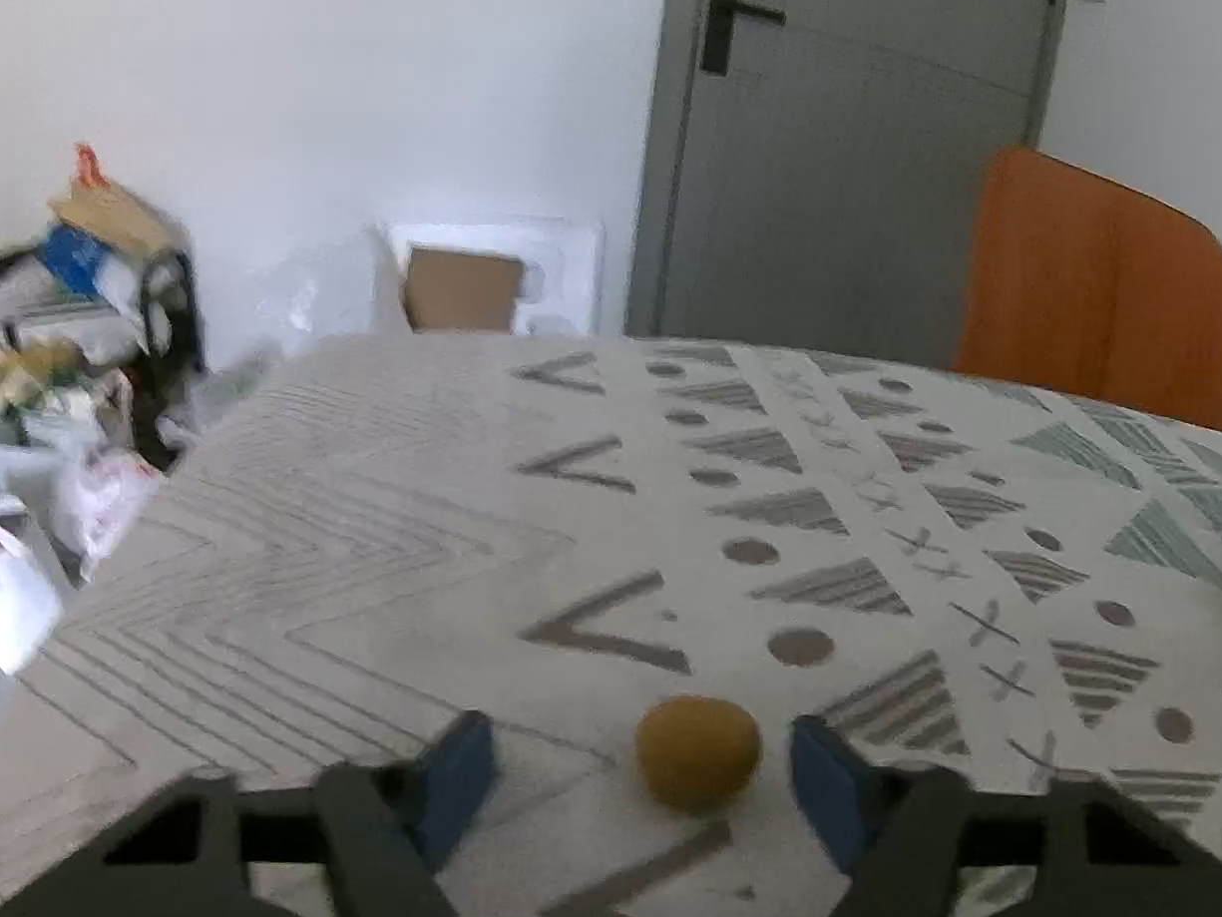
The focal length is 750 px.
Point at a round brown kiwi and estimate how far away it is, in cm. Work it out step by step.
Pixel: (696, 752)
Opposite edges: (635, 756), (761, 756)
Size in pixels = 761 - 635 = 126 px
Actual size: about 2.8 cm
Distance from the camera = focal length * actual size / size in pixels = 750 * 2.8 / 126 = 16.7 cm
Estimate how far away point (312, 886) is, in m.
0.13
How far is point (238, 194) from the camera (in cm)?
130.1
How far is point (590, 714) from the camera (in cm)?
17.9
